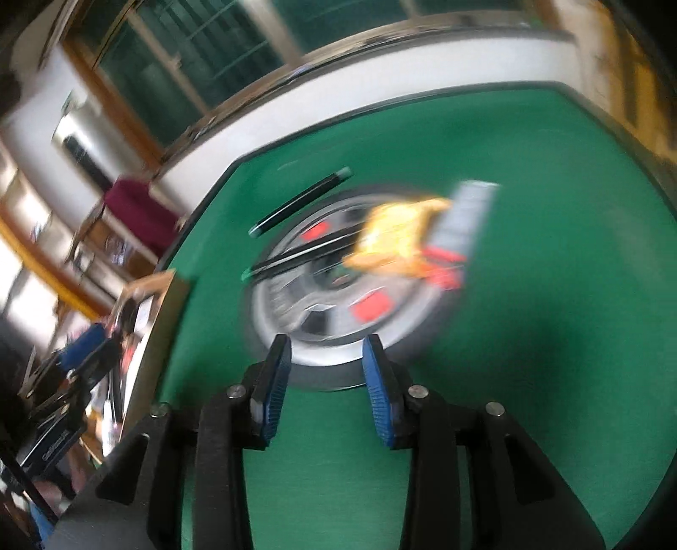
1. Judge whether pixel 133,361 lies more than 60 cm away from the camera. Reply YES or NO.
NO
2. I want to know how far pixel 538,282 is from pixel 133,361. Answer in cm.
~43.7 cm
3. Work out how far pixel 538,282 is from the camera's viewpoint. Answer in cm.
~14.5 cm
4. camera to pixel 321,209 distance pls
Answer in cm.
~31.6 cm
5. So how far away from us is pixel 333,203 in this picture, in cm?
~31.1 cm
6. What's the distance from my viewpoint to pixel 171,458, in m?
~0.052 m
